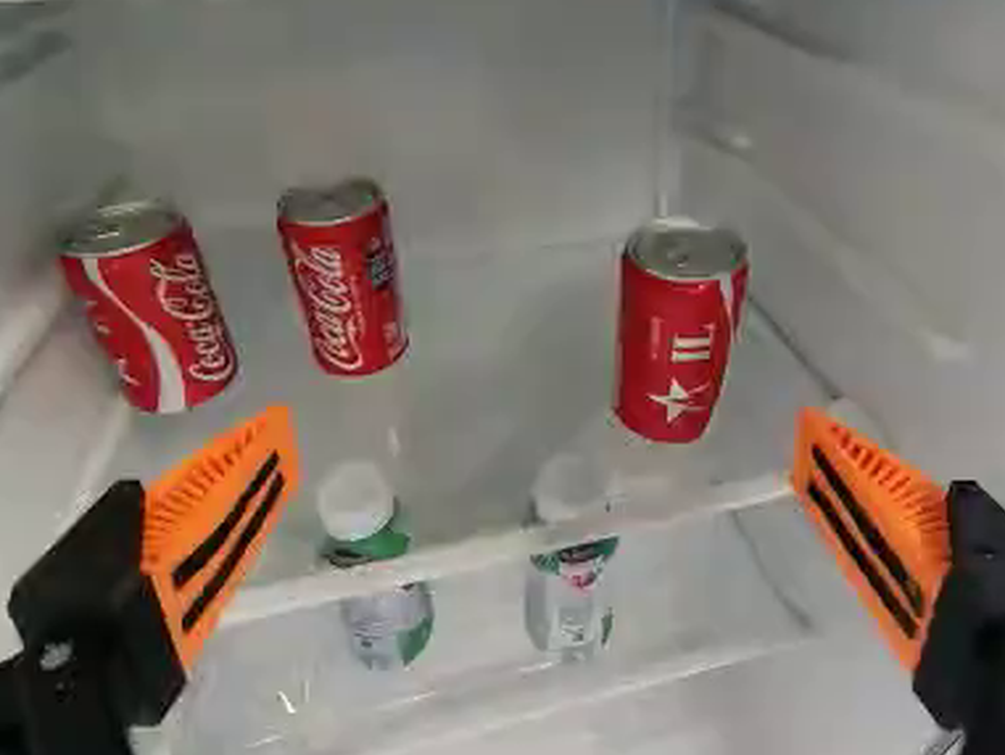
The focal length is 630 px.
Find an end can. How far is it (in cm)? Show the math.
Pixel: (151, 307)
Opposite edges: (105, 209), (202, 402)
Span in the image = √((202 - 105)² + (402 - 209)²) = 216 px
True span ≈ 11.1 cm
Depth = focal length × true span / span in the image = 630 × 11.1 / 216 = 32.4 cm
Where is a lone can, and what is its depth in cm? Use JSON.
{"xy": [684, 331], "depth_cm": 27.9}
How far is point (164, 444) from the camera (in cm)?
38.2
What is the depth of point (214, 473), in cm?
14.4
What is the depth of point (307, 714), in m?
0.38
